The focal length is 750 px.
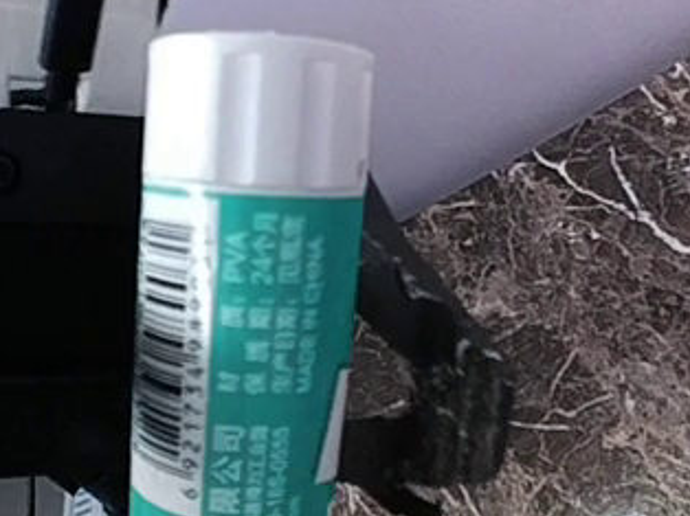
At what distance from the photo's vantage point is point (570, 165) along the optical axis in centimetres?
61.0

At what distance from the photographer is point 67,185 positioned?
12.7 cm

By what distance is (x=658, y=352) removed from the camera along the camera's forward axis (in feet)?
1.50

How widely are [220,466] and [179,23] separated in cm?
53.4

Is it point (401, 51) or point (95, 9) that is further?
point (401, 51)

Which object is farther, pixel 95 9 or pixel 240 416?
pixel 95 9

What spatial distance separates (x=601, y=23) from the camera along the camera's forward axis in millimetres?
645

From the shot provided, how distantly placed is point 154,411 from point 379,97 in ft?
1.90

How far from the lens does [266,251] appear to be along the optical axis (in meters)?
0.07

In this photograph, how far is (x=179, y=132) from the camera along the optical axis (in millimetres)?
70

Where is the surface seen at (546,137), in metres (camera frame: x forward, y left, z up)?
(0.697, -0.193, 0.111)

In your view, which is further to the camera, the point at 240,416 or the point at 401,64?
the point at 401,64

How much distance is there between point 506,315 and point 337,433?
0.47 meters

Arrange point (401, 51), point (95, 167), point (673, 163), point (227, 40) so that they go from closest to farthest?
point (227, 40)
point (95, 167)
point (673, 163)
point (401, 51)

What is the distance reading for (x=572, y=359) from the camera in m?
0.48

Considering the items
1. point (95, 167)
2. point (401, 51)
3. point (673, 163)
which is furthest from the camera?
point (401, 51)

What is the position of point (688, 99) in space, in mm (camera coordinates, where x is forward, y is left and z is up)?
(594, -298, 127)

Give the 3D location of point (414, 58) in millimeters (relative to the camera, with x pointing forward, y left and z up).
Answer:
(619, -61, 166)

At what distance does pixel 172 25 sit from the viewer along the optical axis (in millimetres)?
553

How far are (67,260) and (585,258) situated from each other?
46.4 centimetres

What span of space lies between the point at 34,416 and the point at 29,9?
79mm

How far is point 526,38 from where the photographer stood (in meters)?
0.64
